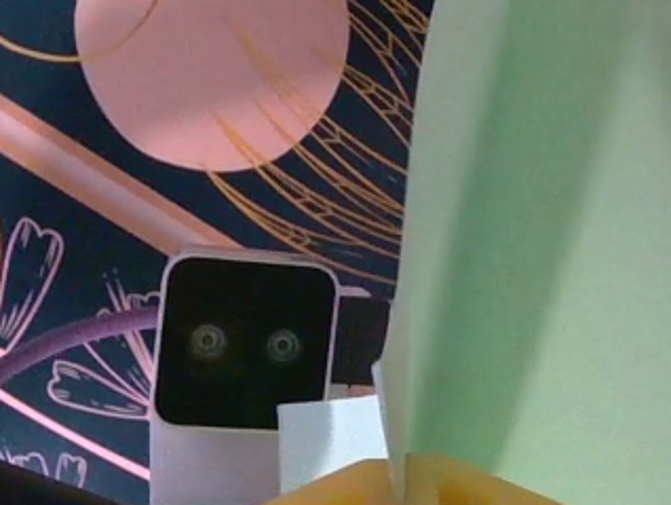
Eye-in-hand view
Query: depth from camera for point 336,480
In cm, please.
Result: 8.5 cm.
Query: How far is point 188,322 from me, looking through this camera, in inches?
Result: 8.1 in.
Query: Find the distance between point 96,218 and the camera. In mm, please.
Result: 761 mm.
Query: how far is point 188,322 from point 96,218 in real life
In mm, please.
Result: 584 mm.
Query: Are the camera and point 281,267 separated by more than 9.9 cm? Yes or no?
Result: Yes.
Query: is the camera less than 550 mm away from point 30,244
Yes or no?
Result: No.
